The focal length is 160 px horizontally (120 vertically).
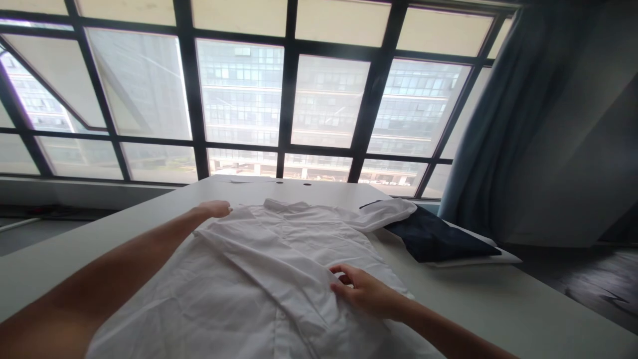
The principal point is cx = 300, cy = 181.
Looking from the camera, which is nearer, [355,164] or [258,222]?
[258,222]

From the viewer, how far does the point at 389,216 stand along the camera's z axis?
21.29 inches

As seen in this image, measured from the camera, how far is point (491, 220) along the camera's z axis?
169.9cm

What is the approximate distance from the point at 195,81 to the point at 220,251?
1.727 meters

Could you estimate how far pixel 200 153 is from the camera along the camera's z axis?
1645 millimetres

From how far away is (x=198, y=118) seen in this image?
4.823ft

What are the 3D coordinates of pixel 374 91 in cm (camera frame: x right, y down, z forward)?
(69.3, -111.3, 148.5)

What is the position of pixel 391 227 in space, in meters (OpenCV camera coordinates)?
(0.290, 0.197, 0.506)

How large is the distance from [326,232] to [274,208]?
248mm

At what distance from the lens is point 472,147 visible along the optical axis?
5.034 ft

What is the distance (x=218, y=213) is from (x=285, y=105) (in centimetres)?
147.0

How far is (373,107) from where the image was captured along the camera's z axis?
5.026 feet

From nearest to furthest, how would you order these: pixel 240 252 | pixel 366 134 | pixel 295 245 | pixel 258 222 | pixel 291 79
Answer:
pixel 240 252 < pixel 295 245 < pixel 258 222 < pixel 291 79 < pixel 366 134

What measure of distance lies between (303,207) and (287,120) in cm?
123.1

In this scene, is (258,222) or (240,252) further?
(258,222)

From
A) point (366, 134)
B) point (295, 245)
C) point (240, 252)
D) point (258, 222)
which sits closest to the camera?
point (240, 252)

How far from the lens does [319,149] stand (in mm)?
1642

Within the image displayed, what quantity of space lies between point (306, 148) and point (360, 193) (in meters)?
0.851

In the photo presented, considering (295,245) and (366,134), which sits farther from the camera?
(366,134)

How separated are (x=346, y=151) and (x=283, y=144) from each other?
26.06 inches

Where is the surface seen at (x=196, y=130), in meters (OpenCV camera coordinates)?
(-0.979, -0.631, 1.508)

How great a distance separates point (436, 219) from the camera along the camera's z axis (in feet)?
1.826

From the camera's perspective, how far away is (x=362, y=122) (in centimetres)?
157.0
